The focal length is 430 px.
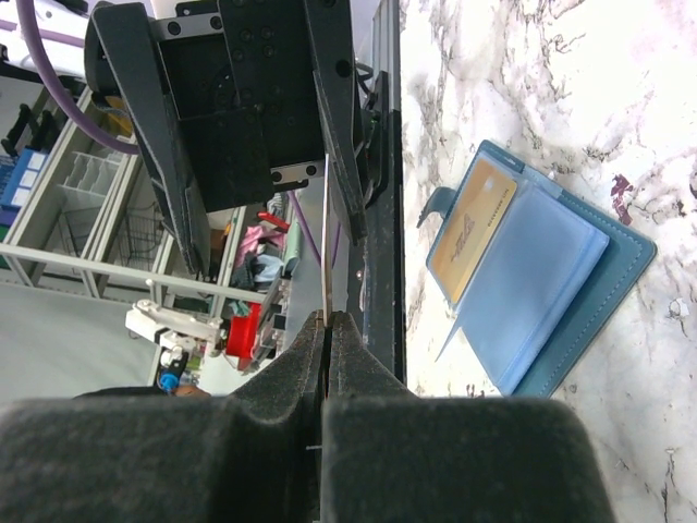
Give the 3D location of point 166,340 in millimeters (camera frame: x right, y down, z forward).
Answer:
(-484, 197, 1106)

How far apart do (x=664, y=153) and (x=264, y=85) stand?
0.180 metres

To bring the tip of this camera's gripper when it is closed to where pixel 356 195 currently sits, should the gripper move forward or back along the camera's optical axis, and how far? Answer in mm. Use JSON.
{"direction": "forward", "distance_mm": 23}

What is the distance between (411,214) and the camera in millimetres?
402

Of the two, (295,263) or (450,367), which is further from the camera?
(295,263)

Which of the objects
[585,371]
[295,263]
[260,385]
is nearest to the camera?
[260,385]

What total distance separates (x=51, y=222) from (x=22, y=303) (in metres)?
0.574

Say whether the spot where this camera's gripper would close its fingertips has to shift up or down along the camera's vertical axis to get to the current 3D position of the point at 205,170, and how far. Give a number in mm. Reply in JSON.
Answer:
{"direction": "up", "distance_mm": 68}

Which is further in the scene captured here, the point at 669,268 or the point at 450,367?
the point at 450,367

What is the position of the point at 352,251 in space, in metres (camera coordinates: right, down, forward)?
(0.000, -0.017, 0.547)

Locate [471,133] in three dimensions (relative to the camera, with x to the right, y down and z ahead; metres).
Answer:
(0.091, -0.100, 0.324)

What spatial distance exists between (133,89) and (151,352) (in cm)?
265.0

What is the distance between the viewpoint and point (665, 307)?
0.514 ft

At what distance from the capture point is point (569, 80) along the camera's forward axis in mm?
231

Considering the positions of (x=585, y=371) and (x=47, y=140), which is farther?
(x=47, y=140)

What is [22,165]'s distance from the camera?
2.103 metres

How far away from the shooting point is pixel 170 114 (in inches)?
7.14

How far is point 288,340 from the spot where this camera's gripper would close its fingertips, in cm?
71.7

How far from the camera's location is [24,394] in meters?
2.244

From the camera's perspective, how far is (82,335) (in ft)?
7.974

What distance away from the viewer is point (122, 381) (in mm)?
2418

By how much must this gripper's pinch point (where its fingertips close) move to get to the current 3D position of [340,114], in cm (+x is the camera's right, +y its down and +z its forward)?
(0.1, -8.5, 3.7)

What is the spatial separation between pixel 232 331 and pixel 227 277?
113.2 centimetres

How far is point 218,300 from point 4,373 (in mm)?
1194

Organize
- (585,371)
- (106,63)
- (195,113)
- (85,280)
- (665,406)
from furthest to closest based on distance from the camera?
(85,280)
(106,63)
(195,113)
(585,371)
(665,406)

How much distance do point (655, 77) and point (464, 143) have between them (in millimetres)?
157

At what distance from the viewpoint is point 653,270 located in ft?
0.537
